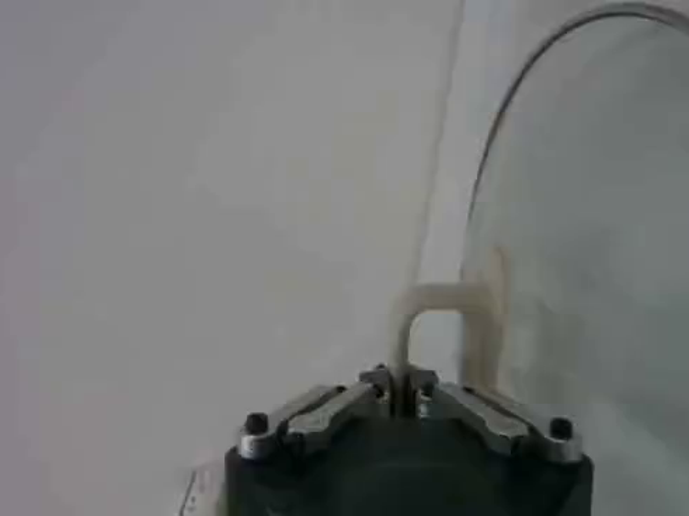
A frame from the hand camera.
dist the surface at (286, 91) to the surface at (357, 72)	7.5 centimeters
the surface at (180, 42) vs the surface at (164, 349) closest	the surface at (180, 42)
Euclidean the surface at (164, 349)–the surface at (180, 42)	32.8 centimeters
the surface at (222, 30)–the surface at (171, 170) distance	14.8 centimeters
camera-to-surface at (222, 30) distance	45.8 centimeters
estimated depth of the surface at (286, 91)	47.6 centimeters
